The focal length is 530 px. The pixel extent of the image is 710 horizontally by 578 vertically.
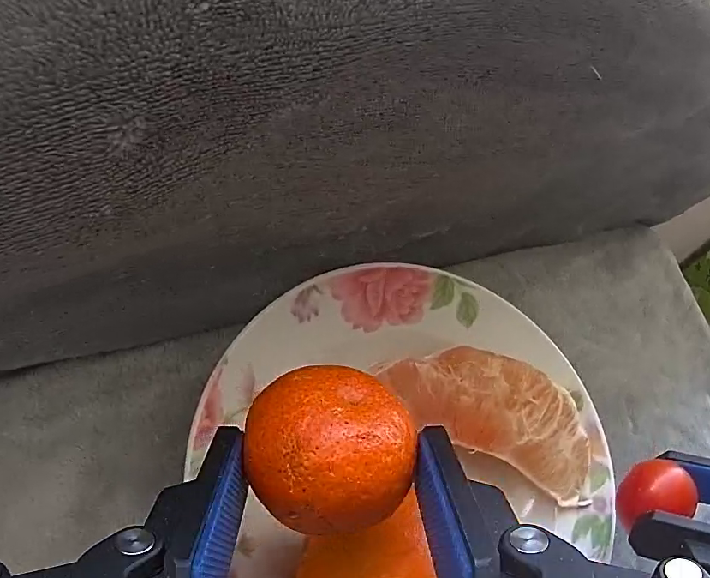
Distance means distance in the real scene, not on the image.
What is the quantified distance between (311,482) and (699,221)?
693mm

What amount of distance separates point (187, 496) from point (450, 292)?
0.517ft

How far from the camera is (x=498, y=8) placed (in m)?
0.111

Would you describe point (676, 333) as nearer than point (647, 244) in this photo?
Yes

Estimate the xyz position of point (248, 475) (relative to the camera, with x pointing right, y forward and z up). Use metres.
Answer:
(-0.023, 0.109, -0.041)

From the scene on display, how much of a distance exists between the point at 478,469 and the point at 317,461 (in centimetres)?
12.3

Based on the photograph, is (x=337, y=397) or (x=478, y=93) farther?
(x=478, y=93)

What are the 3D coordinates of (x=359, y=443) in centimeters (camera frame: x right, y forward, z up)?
(0.1, 10.4, -3.1)

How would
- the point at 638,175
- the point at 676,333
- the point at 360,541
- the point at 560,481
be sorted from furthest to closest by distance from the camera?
the point at 676,333, the point at 638,175, the point at 560,481, the point at 360,541

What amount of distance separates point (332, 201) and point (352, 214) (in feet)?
0.054

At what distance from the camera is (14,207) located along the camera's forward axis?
86mm

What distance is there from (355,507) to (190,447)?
0.070 metres

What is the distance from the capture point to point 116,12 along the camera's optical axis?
0.066m

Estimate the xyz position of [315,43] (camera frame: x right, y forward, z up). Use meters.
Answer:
(-0.007, 0.094, 0.047)

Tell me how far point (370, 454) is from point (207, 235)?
79mm

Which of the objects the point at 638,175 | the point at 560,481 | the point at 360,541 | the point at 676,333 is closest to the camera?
the point at 360,541

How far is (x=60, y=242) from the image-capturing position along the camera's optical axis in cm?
10.6

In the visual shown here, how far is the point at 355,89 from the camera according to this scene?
0.383 ft

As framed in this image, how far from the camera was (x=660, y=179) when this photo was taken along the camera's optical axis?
0.273m

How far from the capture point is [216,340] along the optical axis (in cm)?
20.3

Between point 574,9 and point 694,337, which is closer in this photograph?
point 574,9

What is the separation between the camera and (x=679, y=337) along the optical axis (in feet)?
1.052

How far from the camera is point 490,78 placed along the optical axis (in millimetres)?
138
